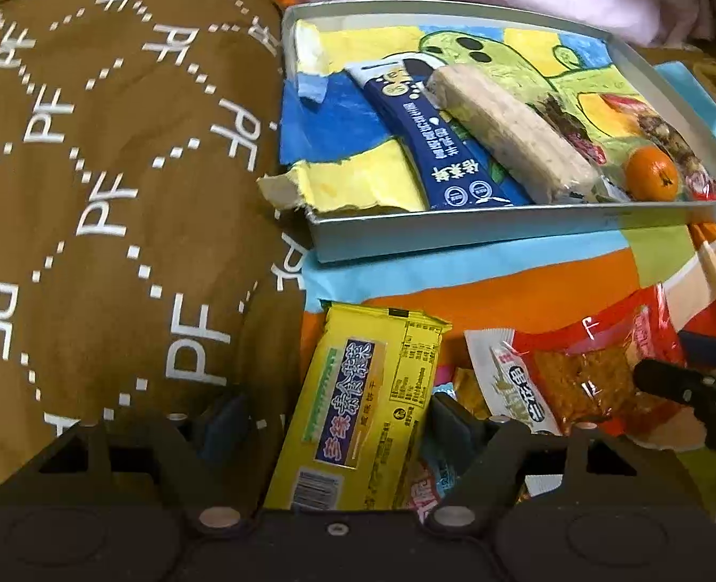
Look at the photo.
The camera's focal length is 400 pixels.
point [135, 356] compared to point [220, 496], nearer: Point [220, 496]
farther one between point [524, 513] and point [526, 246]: Point [526, 246]
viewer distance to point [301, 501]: 12.9 cm
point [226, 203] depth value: 16.3 cm
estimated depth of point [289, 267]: 20.1 cm
